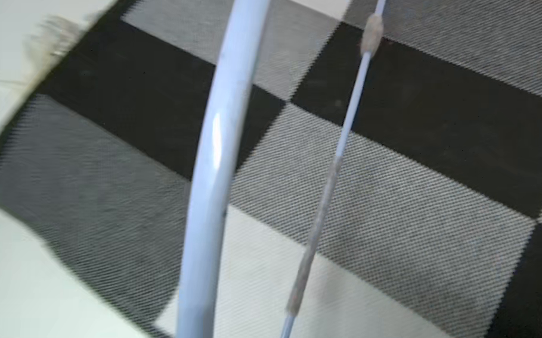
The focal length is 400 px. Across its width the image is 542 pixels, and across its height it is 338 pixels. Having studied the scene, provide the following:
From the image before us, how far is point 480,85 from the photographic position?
237 millimetres

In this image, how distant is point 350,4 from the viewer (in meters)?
0.291

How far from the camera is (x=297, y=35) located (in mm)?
294

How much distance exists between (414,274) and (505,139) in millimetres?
95

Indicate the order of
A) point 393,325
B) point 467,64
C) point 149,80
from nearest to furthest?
point 393,325 < point 467,64 < point 149,80

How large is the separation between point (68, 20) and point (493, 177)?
37.9 centimetres

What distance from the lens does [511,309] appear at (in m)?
0.190

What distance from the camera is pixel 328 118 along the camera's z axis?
0.259 m

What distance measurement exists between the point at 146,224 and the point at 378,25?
20.1 cm

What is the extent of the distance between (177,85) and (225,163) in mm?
219

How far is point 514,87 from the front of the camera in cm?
23.0

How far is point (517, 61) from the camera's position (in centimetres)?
23.6

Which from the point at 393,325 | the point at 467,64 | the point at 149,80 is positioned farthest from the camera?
the point at 149,80

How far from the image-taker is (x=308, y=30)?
0.959ft

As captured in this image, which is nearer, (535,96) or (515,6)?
(535,96)

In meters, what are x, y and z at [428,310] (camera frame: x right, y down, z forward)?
(0.083, 0.069, 0.202)

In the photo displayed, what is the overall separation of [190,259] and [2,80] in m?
0.364

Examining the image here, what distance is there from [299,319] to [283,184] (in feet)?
0.240

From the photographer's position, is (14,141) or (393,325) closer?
(393,325)

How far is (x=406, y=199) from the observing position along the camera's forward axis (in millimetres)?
225

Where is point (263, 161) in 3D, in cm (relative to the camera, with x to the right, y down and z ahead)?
(-0.2, -0.5, 26.2)

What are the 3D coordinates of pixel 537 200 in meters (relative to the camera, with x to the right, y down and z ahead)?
(0.150, 0.017, 0.203)

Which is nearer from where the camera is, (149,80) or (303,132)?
(303,132)
